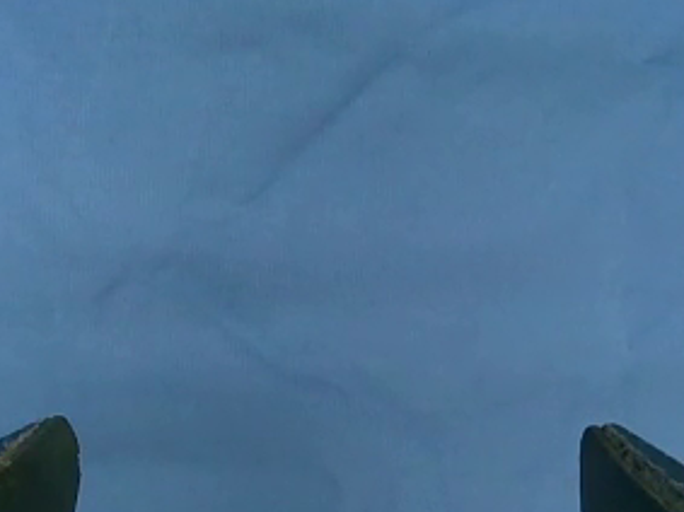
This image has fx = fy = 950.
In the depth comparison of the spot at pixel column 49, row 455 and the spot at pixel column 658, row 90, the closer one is the spot at pixel column 49, row 455.
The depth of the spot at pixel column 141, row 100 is 285 millimetres.
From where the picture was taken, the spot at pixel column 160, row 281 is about 289 millimetres away.
